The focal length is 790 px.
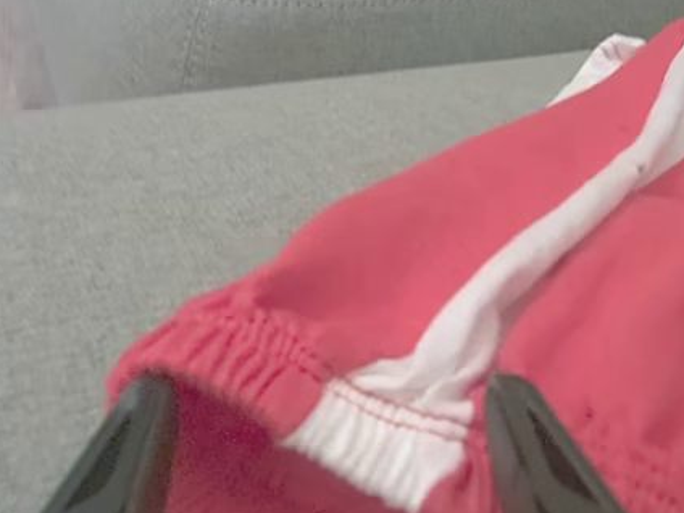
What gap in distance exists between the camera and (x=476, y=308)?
6.30 inches

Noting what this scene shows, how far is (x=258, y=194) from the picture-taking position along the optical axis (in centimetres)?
23.3

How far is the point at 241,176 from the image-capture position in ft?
0.784

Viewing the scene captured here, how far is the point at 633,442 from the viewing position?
0.142 meters

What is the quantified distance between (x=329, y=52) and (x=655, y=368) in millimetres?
343

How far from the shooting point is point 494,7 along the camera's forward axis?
495 millimetres

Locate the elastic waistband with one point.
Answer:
(263,368)

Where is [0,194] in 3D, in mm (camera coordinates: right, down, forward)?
(-95, -17, 220)

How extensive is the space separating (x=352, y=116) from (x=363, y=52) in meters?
0.205

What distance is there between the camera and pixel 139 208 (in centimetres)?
22.1

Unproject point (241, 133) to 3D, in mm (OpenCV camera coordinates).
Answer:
(-32, -39, 258)

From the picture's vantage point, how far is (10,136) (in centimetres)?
24.3

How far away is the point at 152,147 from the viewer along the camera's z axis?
247mm

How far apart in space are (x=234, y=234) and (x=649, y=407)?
0.117 m
